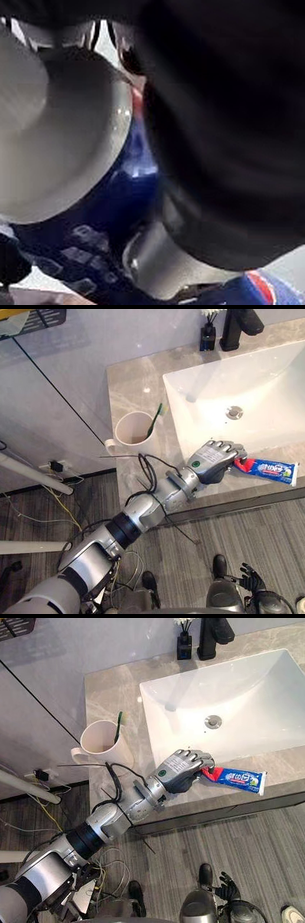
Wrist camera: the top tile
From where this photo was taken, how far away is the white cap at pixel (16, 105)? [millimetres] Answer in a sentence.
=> The white cap at pixel (16, 105) lies at roughly 85 mm from the camera.
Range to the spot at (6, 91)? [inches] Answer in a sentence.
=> Measured from the camera, the spot at (6, 91) is 3.2 in away.
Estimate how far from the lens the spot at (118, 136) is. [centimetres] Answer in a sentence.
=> The spot at (118, 136) appears at a camera distance of 9.4 cm.
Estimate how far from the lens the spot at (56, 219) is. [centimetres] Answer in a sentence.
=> From the lens, the spot at (56, 219) is about 9.9 cm away.
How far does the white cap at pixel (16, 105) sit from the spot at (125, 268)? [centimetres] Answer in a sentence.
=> The spot at (125, 268) and the white cap at pixel (16, 105) sit about 4.8 cm from each other.
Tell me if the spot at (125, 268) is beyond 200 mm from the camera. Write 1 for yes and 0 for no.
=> 0
